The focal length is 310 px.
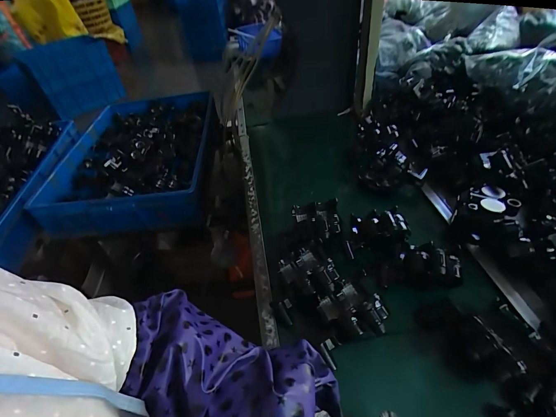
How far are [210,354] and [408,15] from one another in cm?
119.3

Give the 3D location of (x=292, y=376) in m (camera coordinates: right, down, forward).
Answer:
(0.011, 0.132, 0.239)

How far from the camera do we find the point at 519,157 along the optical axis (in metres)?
0.47

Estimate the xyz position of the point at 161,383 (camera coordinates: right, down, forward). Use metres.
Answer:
(-0.091, 0.137, 0.238)

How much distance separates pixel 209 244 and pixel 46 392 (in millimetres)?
952

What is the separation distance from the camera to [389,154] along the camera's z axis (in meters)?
0.50

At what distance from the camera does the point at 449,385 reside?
1.001 ft

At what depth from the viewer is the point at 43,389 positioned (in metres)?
0.17

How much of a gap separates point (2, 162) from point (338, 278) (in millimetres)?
1025

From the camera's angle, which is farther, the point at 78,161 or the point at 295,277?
the point at 78,161

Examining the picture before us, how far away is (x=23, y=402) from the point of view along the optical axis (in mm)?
164

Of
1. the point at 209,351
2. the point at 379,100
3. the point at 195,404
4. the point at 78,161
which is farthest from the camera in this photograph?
the point at 78,161

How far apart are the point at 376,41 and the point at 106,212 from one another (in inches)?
27.51

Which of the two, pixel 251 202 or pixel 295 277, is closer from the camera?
pixel 295 277

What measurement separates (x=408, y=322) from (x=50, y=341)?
34.6cm

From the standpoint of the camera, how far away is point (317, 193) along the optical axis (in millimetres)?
531

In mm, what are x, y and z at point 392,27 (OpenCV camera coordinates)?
(360, -570, 962)

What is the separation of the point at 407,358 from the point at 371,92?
53.5 centimetres

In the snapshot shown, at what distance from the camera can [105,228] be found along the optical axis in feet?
2.59

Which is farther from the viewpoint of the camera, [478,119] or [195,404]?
[478,119]

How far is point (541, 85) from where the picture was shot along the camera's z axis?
517 mm

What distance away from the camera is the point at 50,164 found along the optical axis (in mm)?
974

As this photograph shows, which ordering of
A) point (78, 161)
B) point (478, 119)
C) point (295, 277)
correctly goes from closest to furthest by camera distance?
point (295, 277)
point (478, 119)
point (78, 161)
